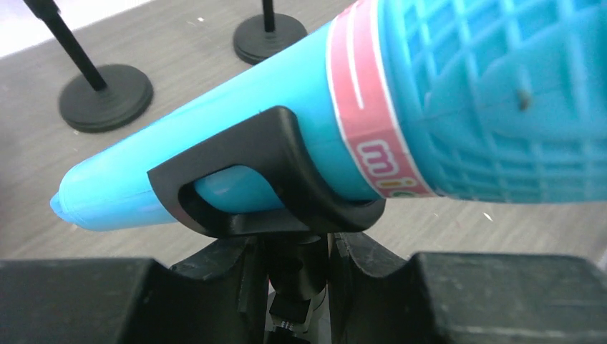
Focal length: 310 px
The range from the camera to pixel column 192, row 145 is 2.6 in.
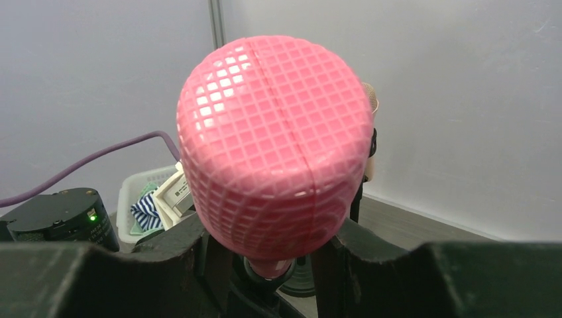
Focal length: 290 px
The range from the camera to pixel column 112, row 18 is 26.3 in.
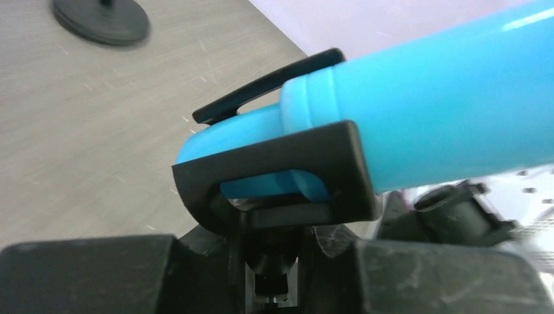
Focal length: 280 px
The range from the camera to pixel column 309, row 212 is 2.8 in.
